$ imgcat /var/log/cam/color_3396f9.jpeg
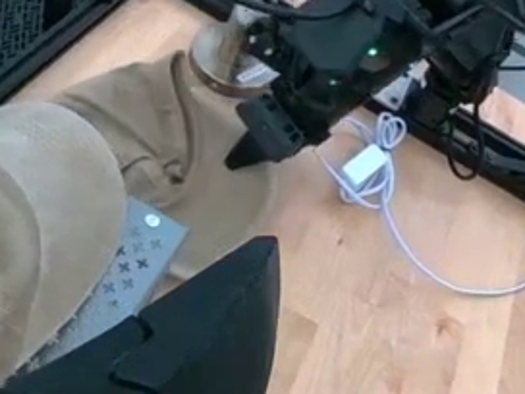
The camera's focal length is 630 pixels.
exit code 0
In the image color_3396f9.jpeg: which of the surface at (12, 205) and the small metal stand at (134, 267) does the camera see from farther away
the small metal stand at (134, 267)
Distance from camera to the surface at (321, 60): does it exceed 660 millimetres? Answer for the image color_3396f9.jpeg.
no
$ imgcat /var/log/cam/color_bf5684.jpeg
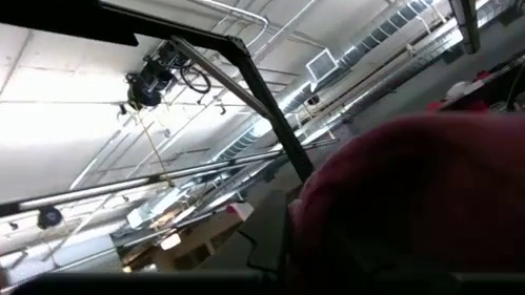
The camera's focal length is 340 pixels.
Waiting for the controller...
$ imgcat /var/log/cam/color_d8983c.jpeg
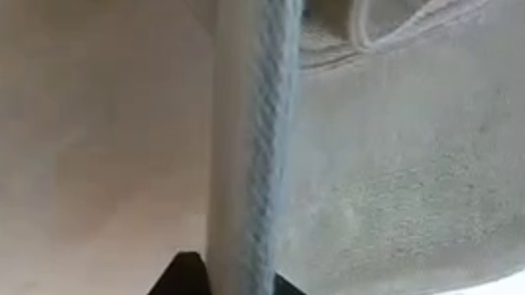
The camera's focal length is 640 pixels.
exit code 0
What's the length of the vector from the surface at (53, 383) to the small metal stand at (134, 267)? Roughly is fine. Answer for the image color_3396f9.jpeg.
348 millimetres
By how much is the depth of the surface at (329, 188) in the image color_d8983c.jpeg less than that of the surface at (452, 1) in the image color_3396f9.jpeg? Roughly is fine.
283 millimetres
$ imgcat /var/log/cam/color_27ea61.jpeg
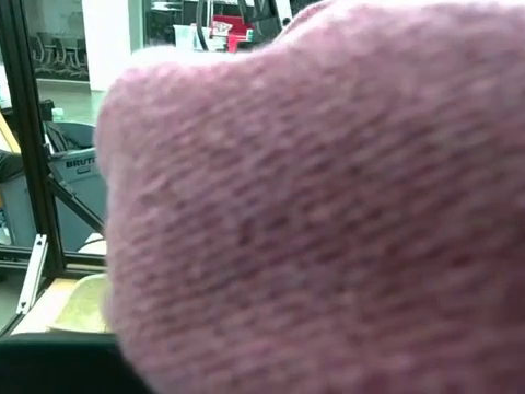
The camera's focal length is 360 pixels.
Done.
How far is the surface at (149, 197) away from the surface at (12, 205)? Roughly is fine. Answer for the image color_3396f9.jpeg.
258 millimetres
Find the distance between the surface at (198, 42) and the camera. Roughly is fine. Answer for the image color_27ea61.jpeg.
2576 millimetres
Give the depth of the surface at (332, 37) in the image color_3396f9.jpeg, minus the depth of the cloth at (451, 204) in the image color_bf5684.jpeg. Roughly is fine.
350 millimetres
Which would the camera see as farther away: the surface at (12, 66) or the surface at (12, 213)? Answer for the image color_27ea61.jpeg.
the surface at (12, 213)
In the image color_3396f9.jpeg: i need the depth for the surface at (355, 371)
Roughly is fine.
562 millimetres
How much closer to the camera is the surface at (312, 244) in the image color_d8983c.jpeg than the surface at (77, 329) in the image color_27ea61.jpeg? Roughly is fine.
424 millimetres
